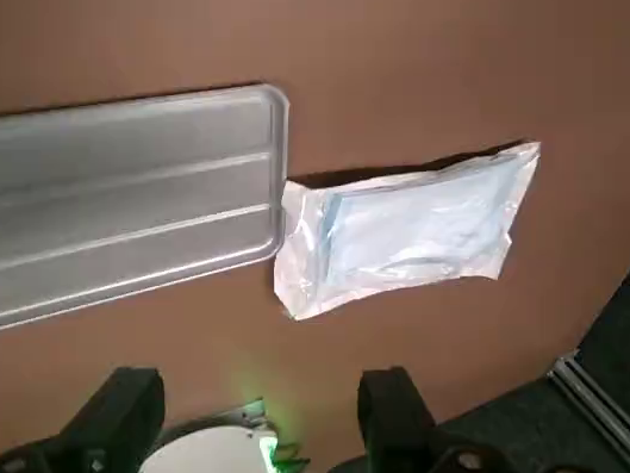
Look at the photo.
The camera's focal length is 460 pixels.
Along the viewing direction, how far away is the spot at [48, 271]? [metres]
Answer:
~0.302 m
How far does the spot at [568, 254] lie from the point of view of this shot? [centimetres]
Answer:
~59.7 cm
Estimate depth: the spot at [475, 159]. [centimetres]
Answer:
~39.1 cm
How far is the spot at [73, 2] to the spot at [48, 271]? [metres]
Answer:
~0.173 m
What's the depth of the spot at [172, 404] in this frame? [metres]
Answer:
~0.454 m
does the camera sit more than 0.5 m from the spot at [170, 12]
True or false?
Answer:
false
